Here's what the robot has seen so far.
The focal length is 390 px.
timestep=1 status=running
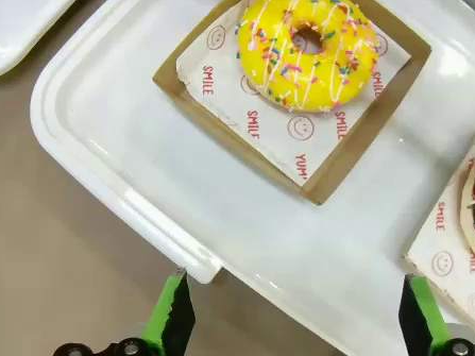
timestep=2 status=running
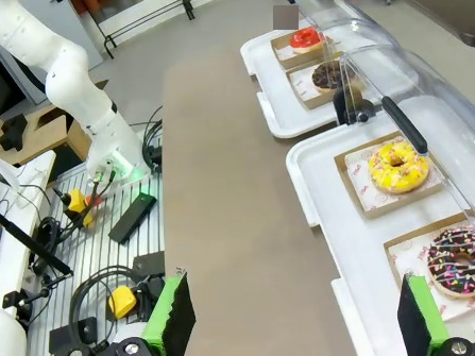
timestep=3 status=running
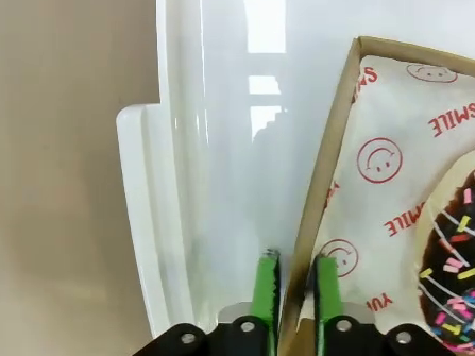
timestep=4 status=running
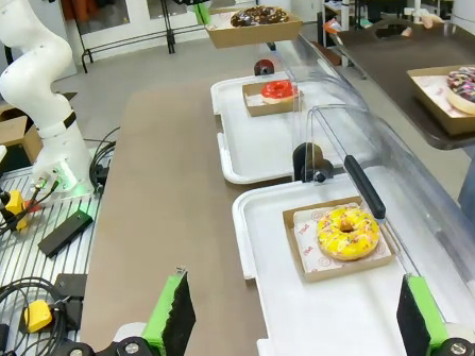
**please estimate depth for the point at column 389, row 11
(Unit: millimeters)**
2773 millimetres

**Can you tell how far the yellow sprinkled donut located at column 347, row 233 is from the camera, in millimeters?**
544 millimetres

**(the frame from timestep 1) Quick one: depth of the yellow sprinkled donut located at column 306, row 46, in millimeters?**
249 millimetres

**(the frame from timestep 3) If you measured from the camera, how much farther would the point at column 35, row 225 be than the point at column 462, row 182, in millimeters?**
55 millimetres

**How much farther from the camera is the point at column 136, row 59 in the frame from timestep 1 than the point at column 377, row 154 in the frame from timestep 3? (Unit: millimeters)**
118 millimetres

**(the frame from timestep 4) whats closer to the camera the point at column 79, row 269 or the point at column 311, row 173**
the point at column 311, row 173

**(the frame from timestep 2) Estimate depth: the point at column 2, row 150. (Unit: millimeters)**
2898 millimetres

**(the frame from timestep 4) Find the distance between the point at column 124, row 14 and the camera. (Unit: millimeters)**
3847 millimetres

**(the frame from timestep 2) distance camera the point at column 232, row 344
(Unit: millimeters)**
501 millimetres

